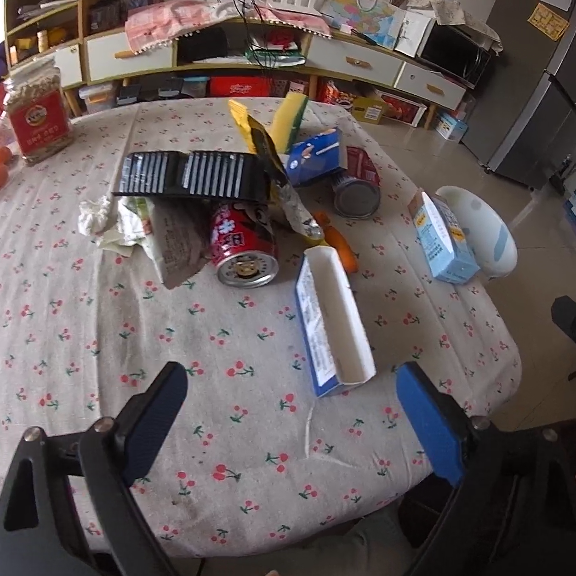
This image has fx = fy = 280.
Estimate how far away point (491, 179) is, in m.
1.271
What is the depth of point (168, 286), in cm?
19.0
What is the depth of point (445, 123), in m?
1.362
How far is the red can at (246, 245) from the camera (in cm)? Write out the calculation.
Actual size: about 4.7 cm
Edges: (211, 247), (275, 245)
Apparent size = sqrt((275 - 211)^2 + (247 - 245)^2) = 64 px
Depth = focal length * actual size / apparent size = 280 * 4.7 / 64 = 20.6 cm
